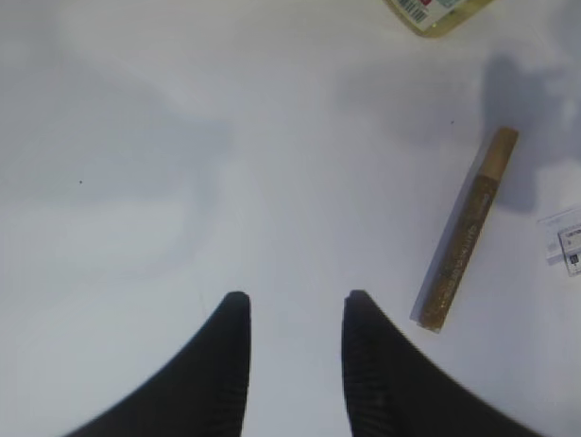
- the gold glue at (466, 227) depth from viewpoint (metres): 0.281
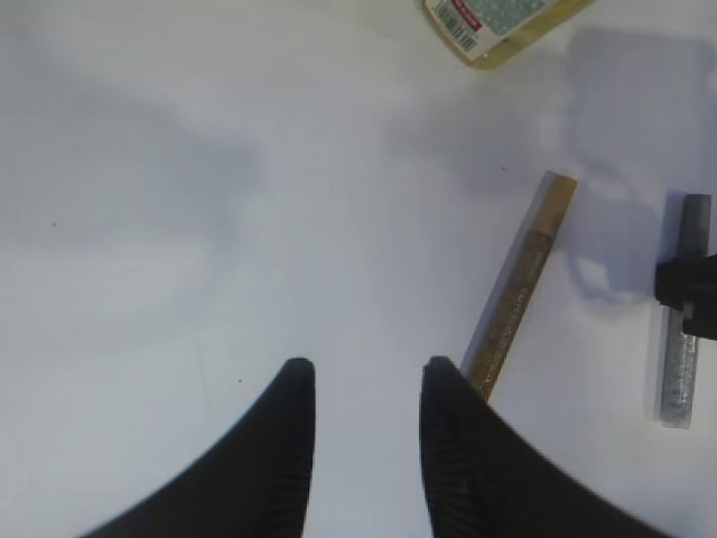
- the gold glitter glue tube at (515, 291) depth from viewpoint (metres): 0.286
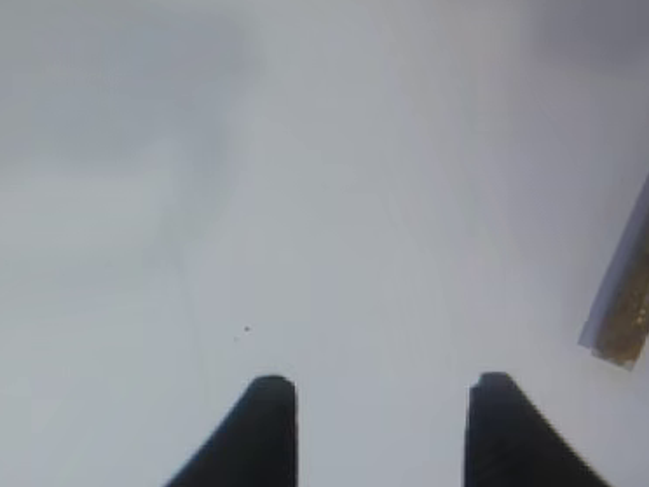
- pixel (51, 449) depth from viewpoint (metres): 0.279
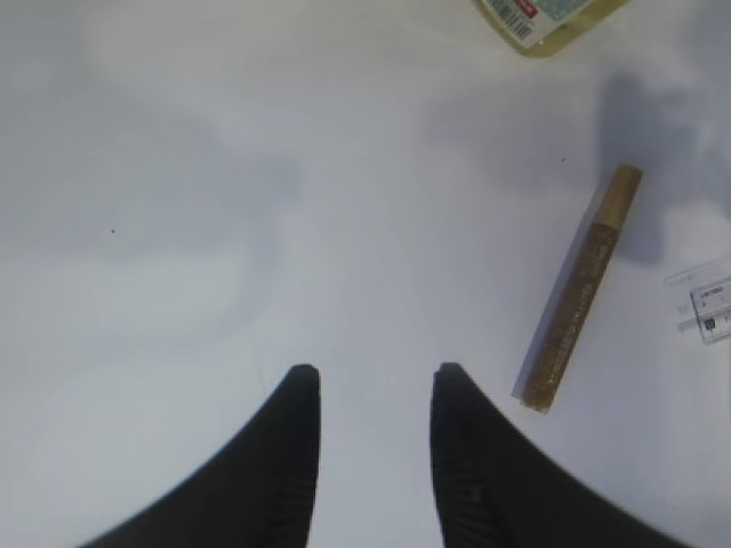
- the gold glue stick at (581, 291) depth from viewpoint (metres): 0.279
